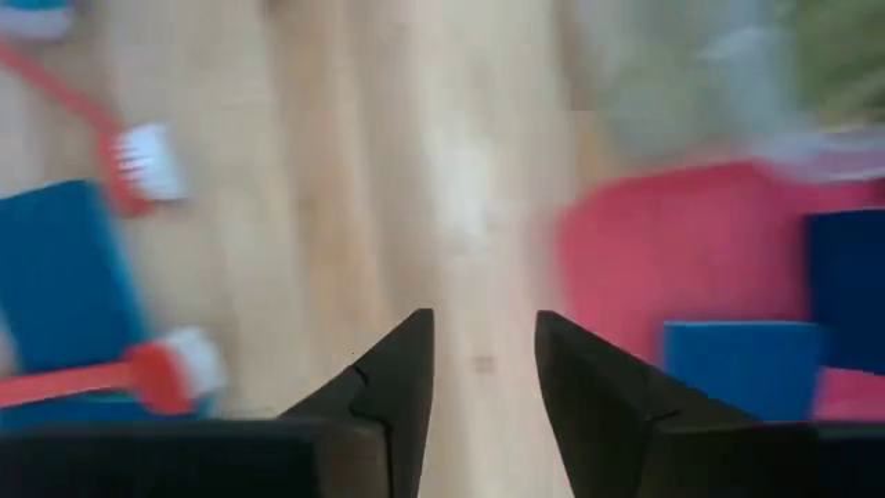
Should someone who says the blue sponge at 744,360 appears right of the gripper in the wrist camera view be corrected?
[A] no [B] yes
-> A
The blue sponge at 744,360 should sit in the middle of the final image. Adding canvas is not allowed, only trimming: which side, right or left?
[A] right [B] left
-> B
